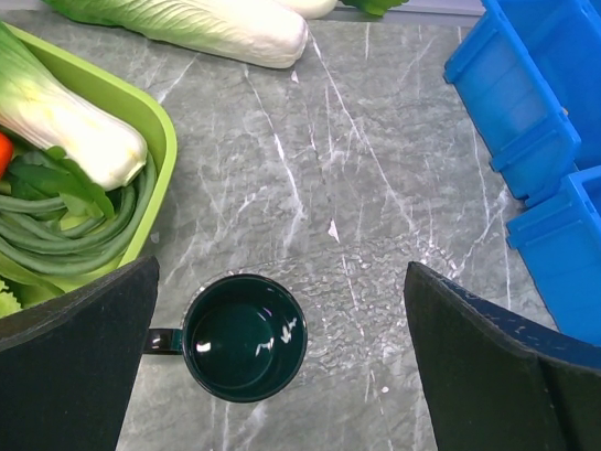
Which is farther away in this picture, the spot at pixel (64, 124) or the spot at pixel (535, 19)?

spot at pixel (535, 19)

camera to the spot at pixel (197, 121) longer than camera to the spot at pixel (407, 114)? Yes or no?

no

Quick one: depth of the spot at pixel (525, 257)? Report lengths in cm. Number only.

50.0

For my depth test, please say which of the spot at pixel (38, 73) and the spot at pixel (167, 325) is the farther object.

spot at pixel (167, 325)

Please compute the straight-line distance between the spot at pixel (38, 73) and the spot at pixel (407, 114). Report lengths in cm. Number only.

39.9

